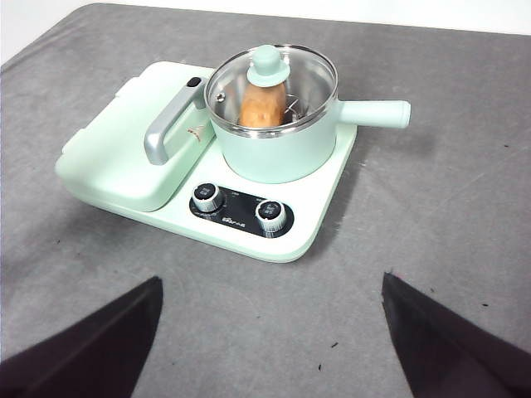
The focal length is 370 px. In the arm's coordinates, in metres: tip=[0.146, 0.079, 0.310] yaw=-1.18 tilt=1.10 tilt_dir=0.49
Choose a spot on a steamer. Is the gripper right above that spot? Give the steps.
Steamer: pixel (274, 140)
Where the gripper would land: below the picture
Gap right in the picture: about -0.027 m
Gap up in the picture: about 0.254 m
Picture right, in the arm's axes = (cos(yaw), sin(yaw)) = (cos(-1.18), sin(-1.18)) = (0.381, -0.925)
Picture up, in the arm's axes = (-sin(yaw), cos(yaw)) = (0.925, 0.381)
Move = gap right * picture right + gap up * picture up = -0.027 * (0.381, -0.925) + 0.254 * (0.925, 0.381) = (0.225, 0.122) m
New position = tip + move = (0.146, 0.079) + (0.225, 0.122) = (0.371, 0.201) m
Distance to move = sqrt(0.225^2 + 0.122^2) = 0.256 m
Lined up (within 0.02 m)? 0.256 >= 0.02, so no
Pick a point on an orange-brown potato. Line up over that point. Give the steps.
Orange-brown potato: pixel (262, 105)
Where the gripper would land: below the picture
Gap right in the picture: about -0.039 m
Gap up in the picture: about 0.304 m
Picture right, in the arm's axes = (cos(yaw), sin(yaw)) = (cos(-1.18), sin(-1.18)) = (0.381, -0.925)
Picture up, in the arm's axes = (-sin(yaw), cos(yaw)) = (0.925, 0.381)
Move = gap right * picture right + gap up * picture up = -0.039 * (0.381, -0.925) + 0.304 * (0.925, 0.381) = (0.266, 0.152) m
New position = tip + move = (0.146, 0.079) + (0.266, 0.152) = (0.412, 0.231) m
Distance to move = sqrt(0.266^2 + 0.152^2) = 0.306 m
Lined up to begin with (within 0.02 m)? 0.306 >= 0.02, so no
